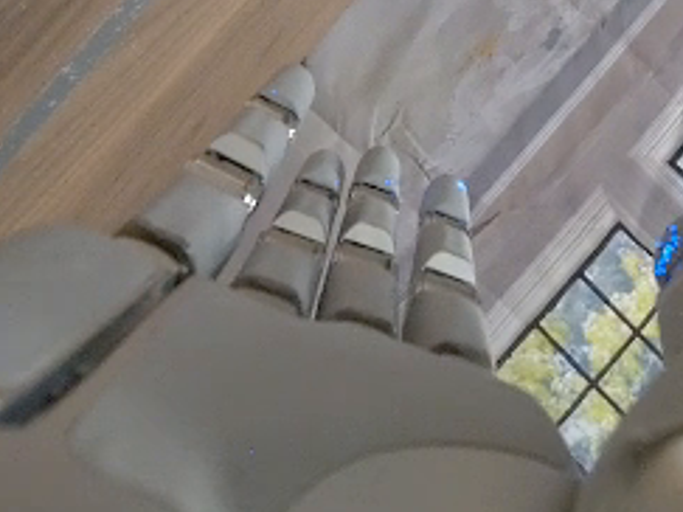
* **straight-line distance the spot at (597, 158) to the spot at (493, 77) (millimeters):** 111
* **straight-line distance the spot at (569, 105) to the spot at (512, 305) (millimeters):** 167
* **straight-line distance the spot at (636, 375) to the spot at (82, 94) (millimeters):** 461
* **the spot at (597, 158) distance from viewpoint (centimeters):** 52
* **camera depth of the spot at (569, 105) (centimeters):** 52
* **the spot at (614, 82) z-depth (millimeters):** 512
